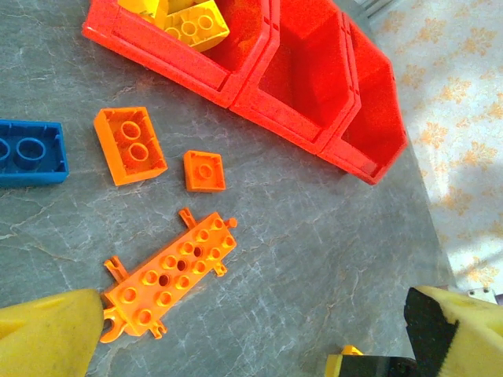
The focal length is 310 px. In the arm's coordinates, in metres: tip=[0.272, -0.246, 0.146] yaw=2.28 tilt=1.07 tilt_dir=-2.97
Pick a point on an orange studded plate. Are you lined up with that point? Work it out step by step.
Orange studded plate: pixel (169, 275)
Going straight down, the gripper lands at: (114, 311)
Gap right in the picture: about 0.032 m
Gap up in the picture: about 0.023 m
Picture right, in the arm's axes = (cos(yaw), sin(yaw)) = (cos(2.28), sin(2.28)) = (-0.651, 0.759)
Picture up, in the arm's axes = (-sin(yaw), cos(yaw)) = (-0.759, -0.651)
Move = gap right * picture right + gap up * picture up = 0.032 * (-0.651, 0.759) + 0.023 * (-0.759, -0.651) = (-0.038, 0.009) m
Goal = tip + move = (0.272, -0.246) + (-0.038, 0.009) = (0.234, -0.237) m
Distance to move = sqrt((-0.038)^2 + 0.009^2) = 0.039 m
Lined up (within 0.02 m)? 0.039 >= 0.02, so no
